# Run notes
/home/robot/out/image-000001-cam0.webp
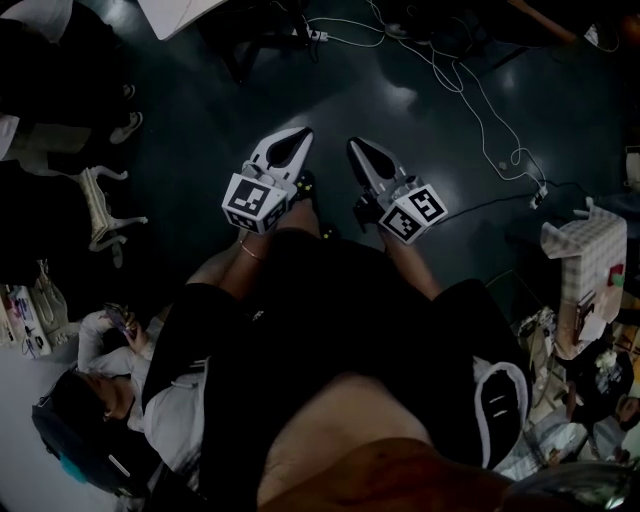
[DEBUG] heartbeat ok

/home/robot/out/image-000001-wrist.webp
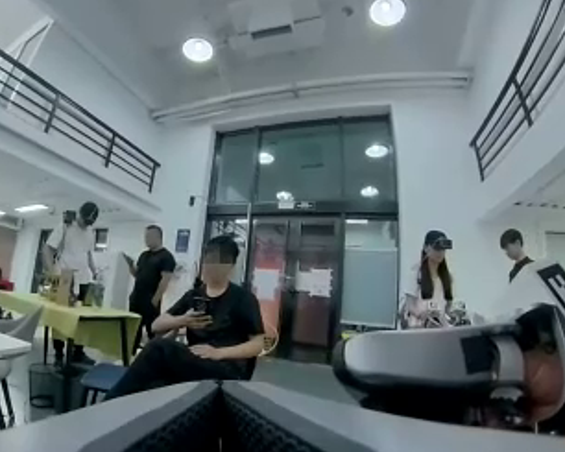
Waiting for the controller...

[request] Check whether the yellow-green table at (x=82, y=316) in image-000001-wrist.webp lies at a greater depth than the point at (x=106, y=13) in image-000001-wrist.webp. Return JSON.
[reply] {"value": false}
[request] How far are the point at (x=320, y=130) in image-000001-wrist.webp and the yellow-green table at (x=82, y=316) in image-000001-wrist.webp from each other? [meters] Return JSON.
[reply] {"value_m": 5.21}
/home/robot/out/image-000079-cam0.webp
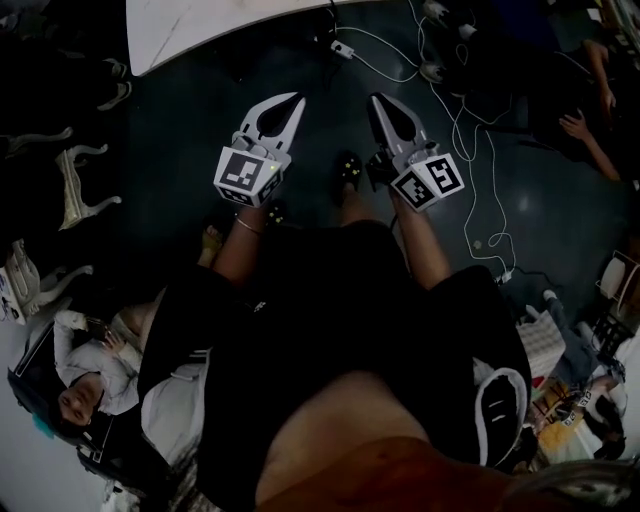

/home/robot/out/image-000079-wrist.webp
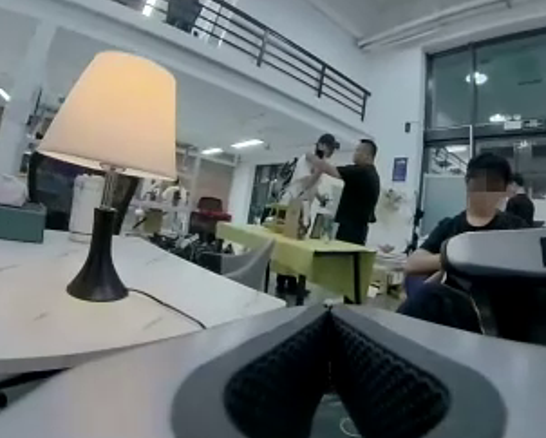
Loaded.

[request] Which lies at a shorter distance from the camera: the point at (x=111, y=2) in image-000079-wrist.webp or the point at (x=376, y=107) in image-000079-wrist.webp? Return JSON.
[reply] {"value": "point at (x=111, y=2) in image-000079-wrist.webp"}
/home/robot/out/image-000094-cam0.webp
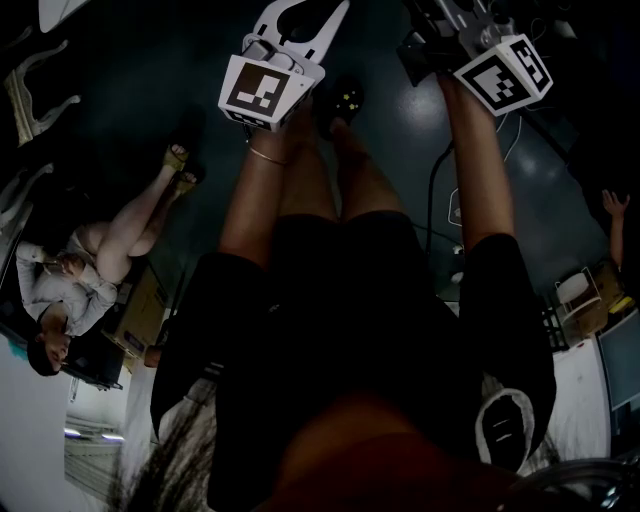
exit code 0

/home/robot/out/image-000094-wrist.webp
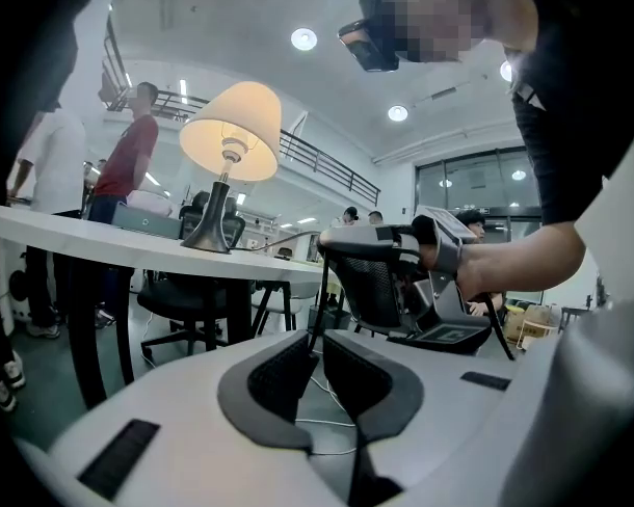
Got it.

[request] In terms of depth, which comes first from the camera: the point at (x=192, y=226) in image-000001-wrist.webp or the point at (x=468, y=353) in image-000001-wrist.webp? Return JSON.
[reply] {"value": "point at (x=468, y=353) in image-000001-wrist.webp"}
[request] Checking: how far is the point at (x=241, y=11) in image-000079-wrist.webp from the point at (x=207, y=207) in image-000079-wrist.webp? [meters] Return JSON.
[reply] {"value_m": 2.89}
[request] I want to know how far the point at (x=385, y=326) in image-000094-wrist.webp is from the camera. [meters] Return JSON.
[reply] {"value_m": 0.16}
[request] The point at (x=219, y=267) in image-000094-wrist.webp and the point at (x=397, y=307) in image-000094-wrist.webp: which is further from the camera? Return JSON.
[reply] {"value": "point at (x=397, y=307) in image-000094-wrist.webp"}
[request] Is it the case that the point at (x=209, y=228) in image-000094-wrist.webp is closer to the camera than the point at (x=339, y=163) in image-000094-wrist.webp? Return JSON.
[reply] {"value": true}
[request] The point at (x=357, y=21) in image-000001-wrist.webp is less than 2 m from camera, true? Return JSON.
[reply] {"value": false}
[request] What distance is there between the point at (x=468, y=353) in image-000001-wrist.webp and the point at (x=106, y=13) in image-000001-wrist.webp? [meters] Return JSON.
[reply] {"value_m": 5.86}
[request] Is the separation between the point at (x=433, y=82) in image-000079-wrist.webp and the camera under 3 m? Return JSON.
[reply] {"value": false}
